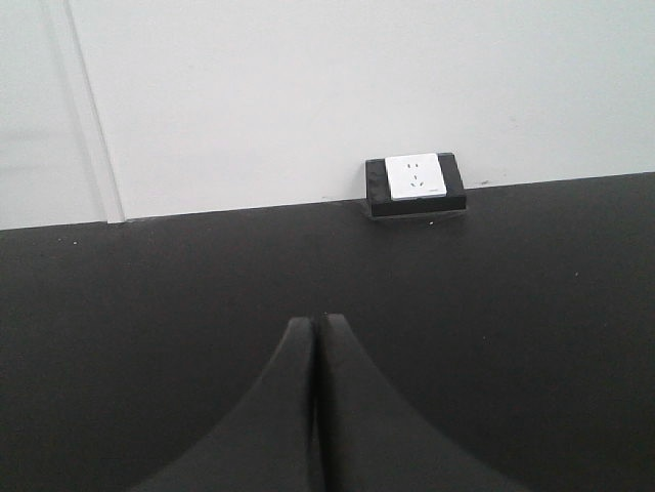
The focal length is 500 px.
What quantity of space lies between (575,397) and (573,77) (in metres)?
0.570

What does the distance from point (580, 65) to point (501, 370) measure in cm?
56.7

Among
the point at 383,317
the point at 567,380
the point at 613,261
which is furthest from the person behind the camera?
the point at 613,261

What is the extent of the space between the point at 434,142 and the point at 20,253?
66.8 cm

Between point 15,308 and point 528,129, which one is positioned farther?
point 528,129

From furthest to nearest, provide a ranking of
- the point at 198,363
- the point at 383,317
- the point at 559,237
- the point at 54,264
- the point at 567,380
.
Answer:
the point at 54,264 > the point at 559,237 > the point at 383,317 > the point at 198,363 > the point at 567,380

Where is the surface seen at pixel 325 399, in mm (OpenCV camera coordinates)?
(1, 34, 96)

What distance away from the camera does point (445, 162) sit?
811 mm

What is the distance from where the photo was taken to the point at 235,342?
0.510m

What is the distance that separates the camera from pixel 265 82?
786 mm

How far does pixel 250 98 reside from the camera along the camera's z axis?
0.795m

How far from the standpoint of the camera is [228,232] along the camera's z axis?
2.545 ft

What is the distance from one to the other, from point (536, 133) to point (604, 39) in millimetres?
165

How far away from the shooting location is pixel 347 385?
84 millimetres

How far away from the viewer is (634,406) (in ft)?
1.281

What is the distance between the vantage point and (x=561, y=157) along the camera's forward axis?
847mm

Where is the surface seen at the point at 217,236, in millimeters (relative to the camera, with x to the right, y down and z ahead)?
(-153, 22, 763)

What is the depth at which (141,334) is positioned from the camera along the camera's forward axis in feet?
1.763

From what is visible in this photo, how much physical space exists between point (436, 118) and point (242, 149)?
1.048 feet

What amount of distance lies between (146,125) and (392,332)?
0.530m

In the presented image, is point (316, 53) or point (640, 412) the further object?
point (316, 53)

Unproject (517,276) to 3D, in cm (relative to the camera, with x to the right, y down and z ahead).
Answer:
(23.0, 6.3, 58.5)

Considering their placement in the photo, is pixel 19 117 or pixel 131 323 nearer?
pixel 131 323
